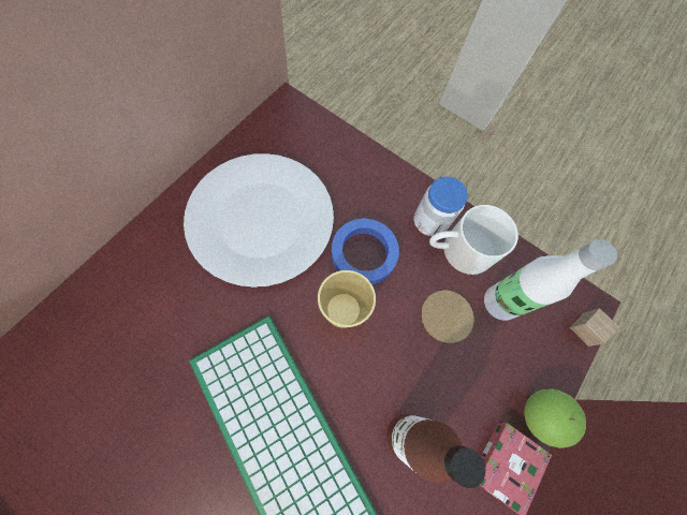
Question: What depth would a depth sensor at the camera report for the bottle at (435, 451)? Answer in metres.
Answer: Maybe 0.354 meters.

Question: Quick one: the spot at (542, 469) nearer the lens than the spot at (625, 338)?
Answer: Yep

Question: Check whether the distance from the camera to the keyboard at (277, 427) exceeds 0.4 meters.
Answer: Yep

